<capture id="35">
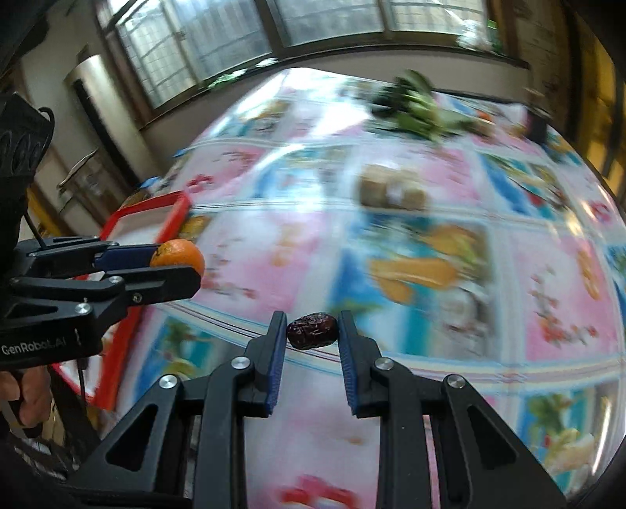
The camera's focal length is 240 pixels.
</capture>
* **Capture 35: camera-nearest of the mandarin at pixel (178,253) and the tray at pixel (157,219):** The mandarin
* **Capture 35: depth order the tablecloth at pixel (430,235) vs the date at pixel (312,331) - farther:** The tablecloth
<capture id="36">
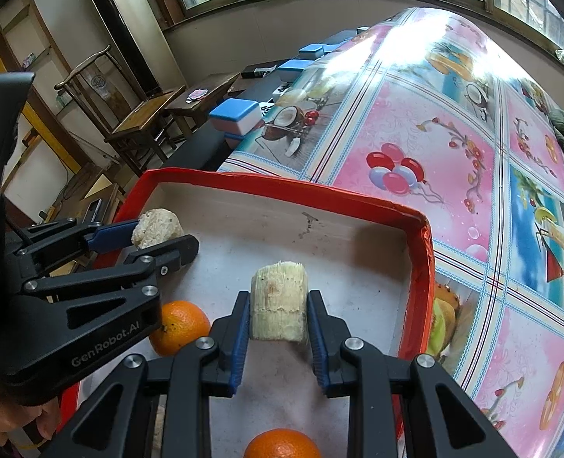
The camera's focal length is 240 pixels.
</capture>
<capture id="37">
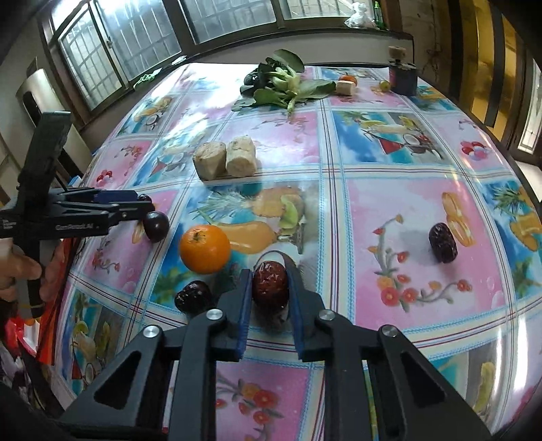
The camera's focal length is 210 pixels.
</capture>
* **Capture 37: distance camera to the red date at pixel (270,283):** 0.112 metres
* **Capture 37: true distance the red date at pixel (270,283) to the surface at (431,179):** 0.170 metres
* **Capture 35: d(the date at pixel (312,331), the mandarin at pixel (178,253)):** 0.085 metres
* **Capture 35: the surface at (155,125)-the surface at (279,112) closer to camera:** The surface at (279,112)
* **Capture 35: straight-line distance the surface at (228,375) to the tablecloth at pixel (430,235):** 0.184 metres
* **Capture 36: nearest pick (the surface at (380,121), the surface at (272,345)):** The surface at (272,345)
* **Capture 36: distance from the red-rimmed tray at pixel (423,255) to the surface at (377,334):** 0.048 metres
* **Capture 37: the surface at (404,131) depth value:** 0.196 metres
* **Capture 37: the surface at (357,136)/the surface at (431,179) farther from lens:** The surface at (357,136)
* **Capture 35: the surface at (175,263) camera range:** 0.119 metres
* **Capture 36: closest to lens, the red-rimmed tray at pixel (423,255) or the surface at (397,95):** The red-rimmed tray at pixel (423,255)
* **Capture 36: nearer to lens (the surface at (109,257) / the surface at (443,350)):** The surface at (443,350)
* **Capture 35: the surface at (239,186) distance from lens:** 0.322 metres
